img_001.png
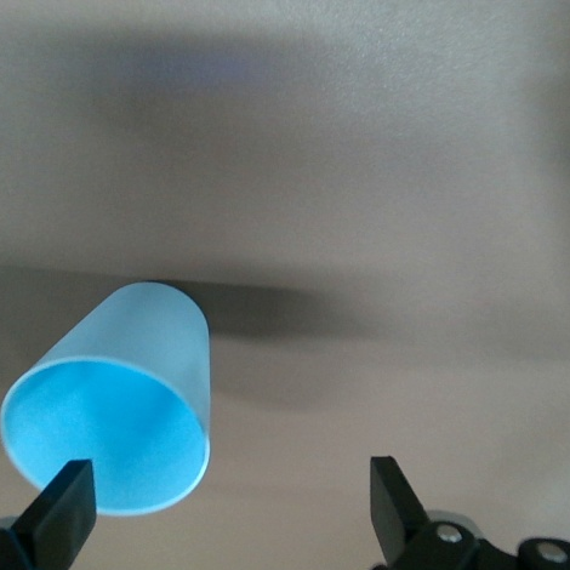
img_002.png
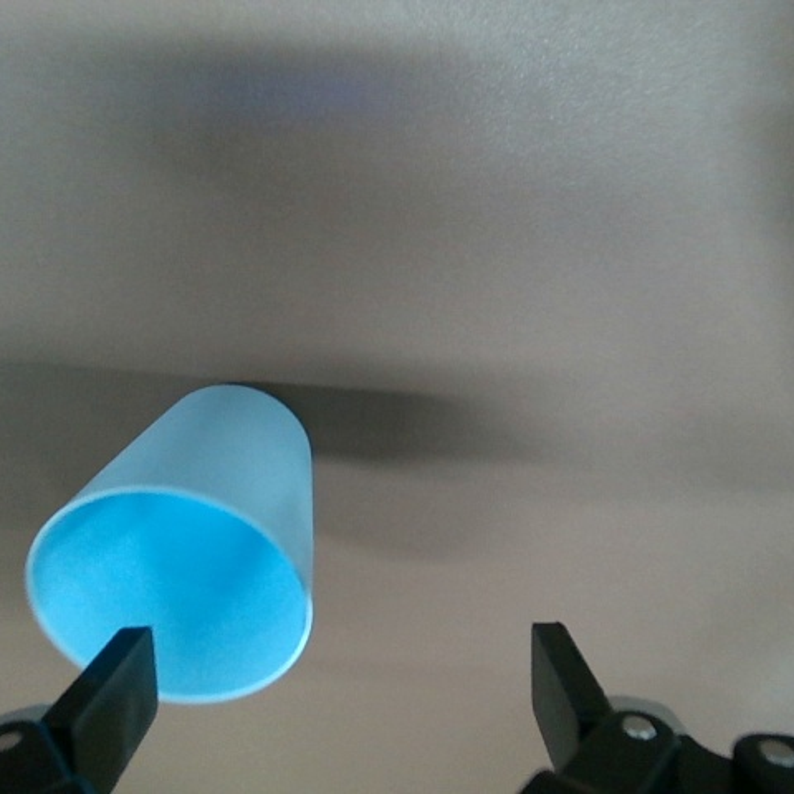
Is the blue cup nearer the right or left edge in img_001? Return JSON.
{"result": "left"}
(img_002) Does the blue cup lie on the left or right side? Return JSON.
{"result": "left"}
